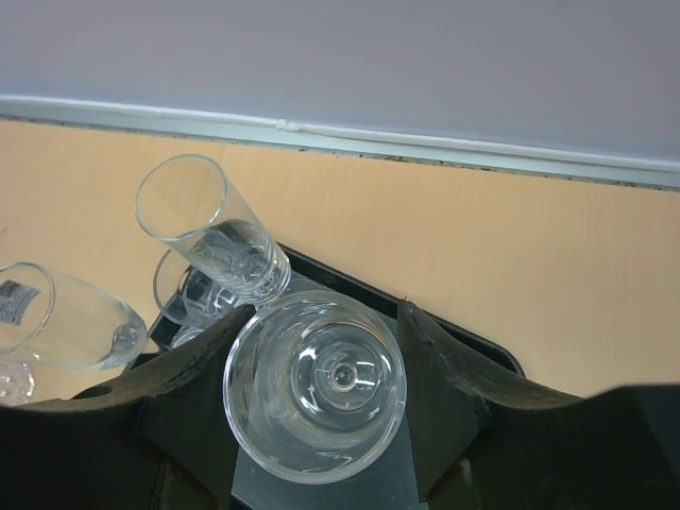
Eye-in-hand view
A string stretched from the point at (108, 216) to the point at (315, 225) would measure 26 centimetres.
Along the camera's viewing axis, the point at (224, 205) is 20 centimetres out.
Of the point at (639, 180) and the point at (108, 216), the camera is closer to the point at (639, 180).
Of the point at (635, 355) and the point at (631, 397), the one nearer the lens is the point at (631, 397).
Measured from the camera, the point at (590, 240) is 41 centimetres away.
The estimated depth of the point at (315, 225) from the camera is 46 centimetres.
